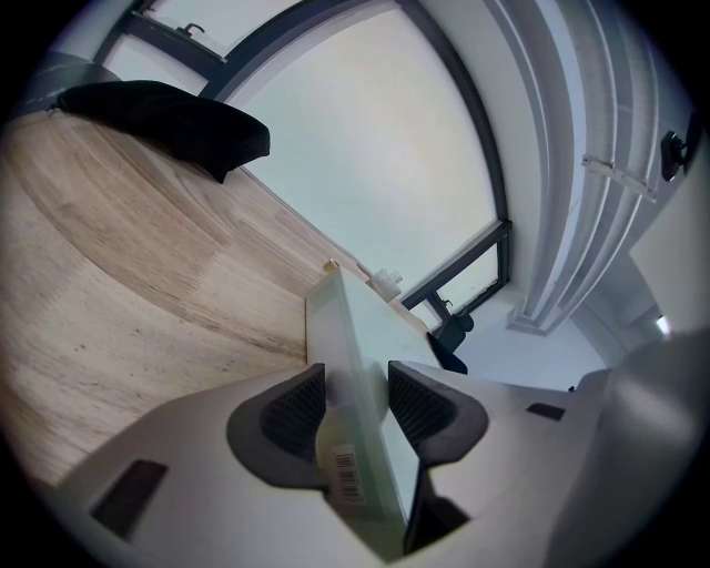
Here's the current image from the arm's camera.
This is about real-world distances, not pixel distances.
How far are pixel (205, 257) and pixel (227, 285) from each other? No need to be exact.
3 cm.
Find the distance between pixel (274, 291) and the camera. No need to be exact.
16 cm.
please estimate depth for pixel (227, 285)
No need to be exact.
12 cm.
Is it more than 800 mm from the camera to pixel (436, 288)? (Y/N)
Y.
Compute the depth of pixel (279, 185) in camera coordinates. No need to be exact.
65 cm.
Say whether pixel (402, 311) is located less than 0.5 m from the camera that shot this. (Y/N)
N.
